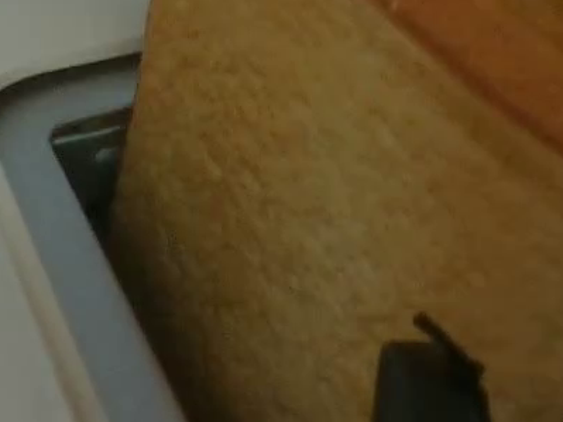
Now determine: the surface at <114, 16> or the surface at <116, 339>, which is farther from the camera?
The surface at <114, 16>
How far does the camera sit from the surface at <44, 54>?
22.5 centimeters
Which object lies further away from the lens, the surface at <33, 123> or the surface at <107, 312>?
The surface at <33, 123>
How far does the surface at <3, 407> lie from the point of view of this shot?
17.2 centimeters
Camera distance of the surface at <126, 408>?
16.7 centimeters
What distance separates the surface at <126, 408> from the surface at <44, 54>?
8.2 centimeters
How far apart are the surface at <3, 407> and the surface at <33, 123> in real space, point to point?
5.9 centimeters
